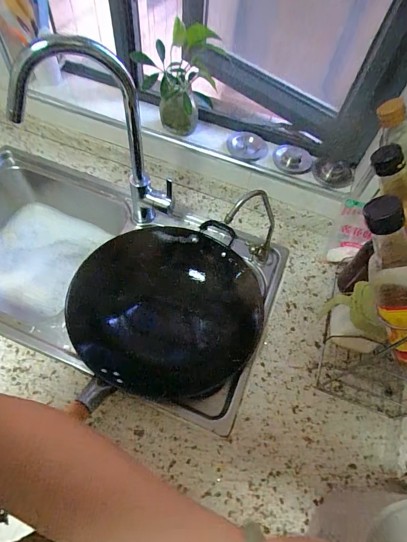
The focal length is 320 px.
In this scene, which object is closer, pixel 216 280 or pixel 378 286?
pixel 378 286

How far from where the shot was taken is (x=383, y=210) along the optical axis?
0.942 ft

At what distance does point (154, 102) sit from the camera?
0.741 metres

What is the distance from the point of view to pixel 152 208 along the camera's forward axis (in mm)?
675

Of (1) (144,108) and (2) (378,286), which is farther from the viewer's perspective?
(1) (144,108)

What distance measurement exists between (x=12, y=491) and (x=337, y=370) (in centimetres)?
48.7

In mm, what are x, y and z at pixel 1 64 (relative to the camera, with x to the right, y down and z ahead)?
(-443, -453, 700)

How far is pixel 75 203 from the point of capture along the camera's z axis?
0.810 m

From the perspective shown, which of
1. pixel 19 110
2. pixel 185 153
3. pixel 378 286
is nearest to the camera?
pixel 378 286

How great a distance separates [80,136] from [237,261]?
49.4 cm

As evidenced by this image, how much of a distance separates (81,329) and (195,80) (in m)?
0.501

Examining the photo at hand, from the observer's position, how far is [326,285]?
65.5 cm

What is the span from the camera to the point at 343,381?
0.543 metres

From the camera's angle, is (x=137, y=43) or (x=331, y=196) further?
(x=137, y=43)

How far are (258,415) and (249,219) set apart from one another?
41.9cm

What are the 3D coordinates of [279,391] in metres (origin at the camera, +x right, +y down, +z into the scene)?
(0.128, 0.205, 0.539)

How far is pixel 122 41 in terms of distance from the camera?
0.687 metres

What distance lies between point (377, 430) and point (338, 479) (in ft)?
0.339

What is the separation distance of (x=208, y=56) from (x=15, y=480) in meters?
0.800

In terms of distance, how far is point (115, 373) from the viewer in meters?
0.514

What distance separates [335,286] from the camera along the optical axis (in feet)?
2.035

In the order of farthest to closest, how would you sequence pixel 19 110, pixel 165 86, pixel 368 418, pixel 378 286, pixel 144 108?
pixel 144 108 > pixel 165 86 > pixel 368 418 > pixel 19 110 > pixel 378 286

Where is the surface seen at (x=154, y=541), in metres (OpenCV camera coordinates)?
(-0.034, 0.187, 0.221)
